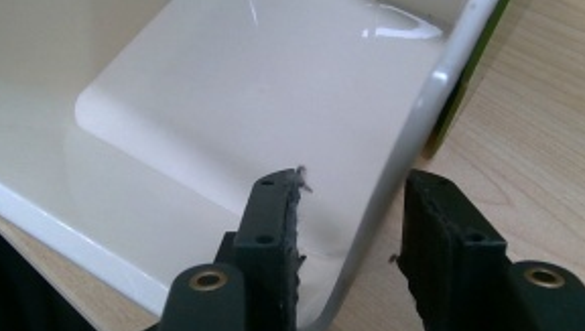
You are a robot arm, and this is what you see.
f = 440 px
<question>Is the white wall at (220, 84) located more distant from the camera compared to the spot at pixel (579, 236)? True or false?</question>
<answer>True</answer>
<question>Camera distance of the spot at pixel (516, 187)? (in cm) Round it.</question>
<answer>About 16 centimeters</answer>
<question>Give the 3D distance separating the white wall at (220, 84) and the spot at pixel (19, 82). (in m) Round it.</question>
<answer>About 0.07 meters</answer>
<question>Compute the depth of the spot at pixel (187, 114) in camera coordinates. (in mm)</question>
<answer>About 178 millimeters</answer>
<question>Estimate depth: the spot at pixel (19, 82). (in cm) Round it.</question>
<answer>About 17 centimeters</answer>
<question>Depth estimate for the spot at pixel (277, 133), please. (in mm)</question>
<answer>About 172 millimeters</answer>
